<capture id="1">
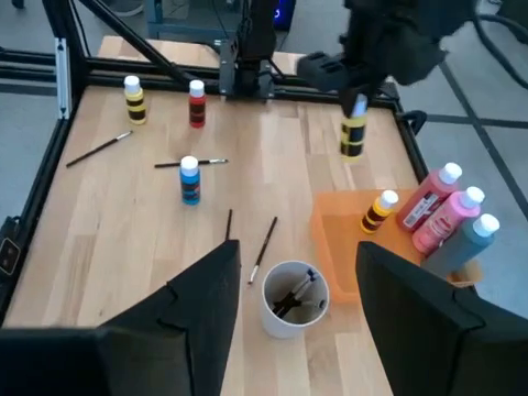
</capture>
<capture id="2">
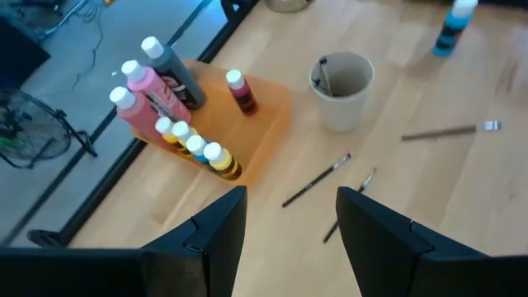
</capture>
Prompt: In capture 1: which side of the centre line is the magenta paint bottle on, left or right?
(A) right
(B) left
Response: (A)

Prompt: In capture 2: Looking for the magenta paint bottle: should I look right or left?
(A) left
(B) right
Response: (A)

